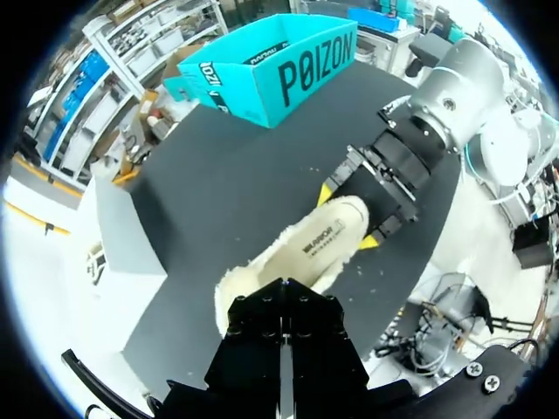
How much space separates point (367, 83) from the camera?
365mm

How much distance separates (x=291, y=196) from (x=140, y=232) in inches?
13.52

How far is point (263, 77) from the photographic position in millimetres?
234

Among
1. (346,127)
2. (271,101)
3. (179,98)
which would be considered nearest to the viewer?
(271,101)

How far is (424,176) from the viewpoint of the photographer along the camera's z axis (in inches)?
6.38

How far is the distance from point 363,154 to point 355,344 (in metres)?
0.286

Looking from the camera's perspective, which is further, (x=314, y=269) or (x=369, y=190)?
(x=369, y=190)

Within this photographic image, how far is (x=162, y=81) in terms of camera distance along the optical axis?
3.166 feet

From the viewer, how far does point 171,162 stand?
0.381 meters

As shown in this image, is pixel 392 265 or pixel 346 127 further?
pixel 346 127

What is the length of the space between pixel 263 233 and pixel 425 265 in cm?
28.7

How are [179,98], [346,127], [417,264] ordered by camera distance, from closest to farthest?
[417,264], [346,127], [179,98]

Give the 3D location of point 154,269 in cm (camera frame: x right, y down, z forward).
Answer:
(-25.2, 10.4, 27.9)

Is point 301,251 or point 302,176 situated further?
point 302,176

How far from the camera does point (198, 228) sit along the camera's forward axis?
319mm

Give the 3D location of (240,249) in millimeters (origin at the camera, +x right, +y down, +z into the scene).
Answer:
(-74, 57, 296)

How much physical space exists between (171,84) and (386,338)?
230.2 centimetres

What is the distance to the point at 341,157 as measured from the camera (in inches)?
12.36

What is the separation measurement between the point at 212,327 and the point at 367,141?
0.450m

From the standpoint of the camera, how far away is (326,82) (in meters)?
0.375

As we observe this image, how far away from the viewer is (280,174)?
1.056ft

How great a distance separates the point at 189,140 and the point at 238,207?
0.244 metres

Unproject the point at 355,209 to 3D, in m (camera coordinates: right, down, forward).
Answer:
(0.101, -0.007, 0.251)
